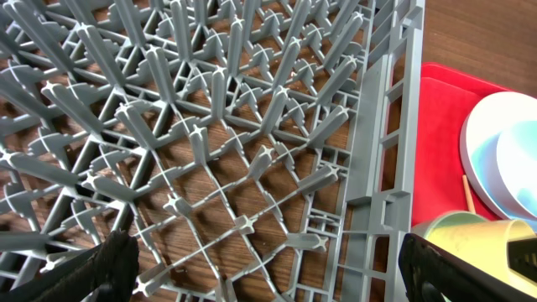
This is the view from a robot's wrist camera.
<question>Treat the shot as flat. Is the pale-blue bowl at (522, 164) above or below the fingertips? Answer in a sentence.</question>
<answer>In the shot, the pale-blue bowl at (522, 164) is above the fingertips.</answer>
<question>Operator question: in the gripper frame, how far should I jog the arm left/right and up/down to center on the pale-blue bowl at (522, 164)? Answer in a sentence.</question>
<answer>In the gripper's own frame, pointing the fingers straight at the pale-blue bowl at (522, 164) calls for a shift of 32.7 cm to the right and 9.5 cm down.</answer>
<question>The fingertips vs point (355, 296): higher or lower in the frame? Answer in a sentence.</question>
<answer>In the frame, the fingertips appear higher than point (355, 296).</answer>
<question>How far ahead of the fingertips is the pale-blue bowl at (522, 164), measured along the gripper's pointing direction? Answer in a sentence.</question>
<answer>Depth-wise, along the approach, the pale-blue bowl at (522, 164) lies in front of the fingers by 23.6 cm.</answer>
